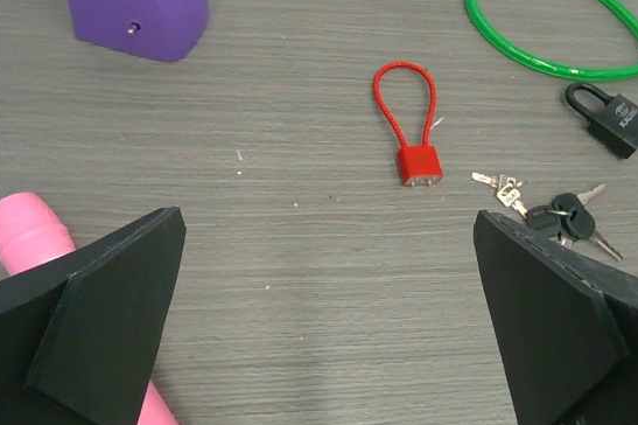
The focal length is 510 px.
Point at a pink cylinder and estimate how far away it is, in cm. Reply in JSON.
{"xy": [29, 234], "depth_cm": 34.1}
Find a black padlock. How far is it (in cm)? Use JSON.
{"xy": [623, 124], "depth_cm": 48.2}
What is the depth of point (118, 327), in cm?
10.5
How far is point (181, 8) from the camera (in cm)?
45.0
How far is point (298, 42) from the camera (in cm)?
51.3
